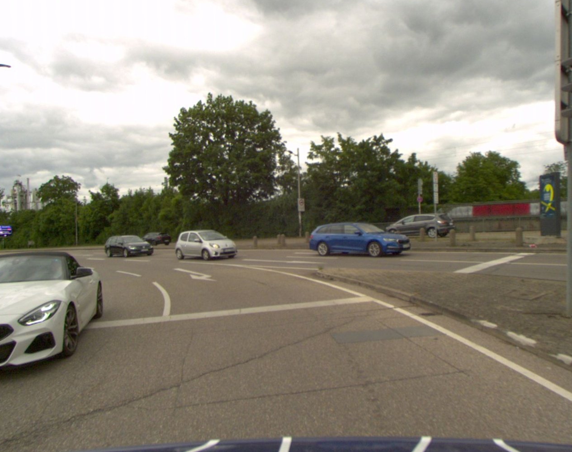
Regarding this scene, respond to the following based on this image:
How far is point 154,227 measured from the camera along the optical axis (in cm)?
5434

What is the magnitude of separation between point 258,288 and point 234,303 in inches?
78.9

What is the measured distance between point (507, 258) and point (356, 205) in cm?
2280

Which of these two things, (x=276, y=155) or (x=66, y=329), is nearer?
(x=66, y=329)

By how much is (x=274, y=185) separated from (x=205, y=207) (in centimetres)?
1141

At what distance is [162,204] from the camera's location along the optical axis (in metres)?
56.0

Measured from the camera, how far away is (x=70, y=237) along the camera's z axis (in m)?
70.9

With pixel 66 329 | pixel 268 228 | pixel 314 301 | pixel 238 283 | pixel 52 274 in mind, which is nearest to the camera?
pixel 66 329

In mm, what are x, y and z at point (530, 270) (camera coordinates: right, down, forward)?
(6272, 1159, 10573)

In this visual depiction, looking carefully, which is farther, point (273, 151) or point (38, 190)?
point (38, 190)

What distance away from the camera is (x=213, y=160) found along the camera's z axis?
41414mm

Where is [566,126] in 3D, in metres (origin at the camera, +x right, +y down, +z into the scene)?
(3.79, -1.35, 5.60)

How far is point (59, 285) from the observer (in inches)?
236

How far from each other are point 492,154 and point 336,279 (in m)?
52.7

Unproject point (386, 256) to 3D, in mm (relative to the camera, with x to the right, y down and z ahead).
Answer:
(3873, 1196, 15962)

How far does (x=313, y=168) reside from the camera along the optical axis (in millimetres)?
38682

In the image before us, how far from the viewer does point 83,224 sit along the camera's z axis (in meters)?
65.6

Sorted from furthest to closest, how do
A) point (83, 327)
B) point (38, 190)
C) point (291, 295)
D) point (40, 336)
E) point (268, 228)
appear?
point (38, 190) → point (268, 228) → point (291, 295) → point (83, 327) → point (40, 336)

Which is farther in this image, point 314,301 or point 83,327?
point 314,301

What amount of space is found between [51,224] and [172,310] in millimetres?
74841

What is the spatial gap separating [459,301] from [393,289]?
147cm

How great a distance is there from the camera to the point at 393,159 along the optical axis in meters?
34.0

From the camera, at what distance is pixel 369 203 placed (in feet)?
120
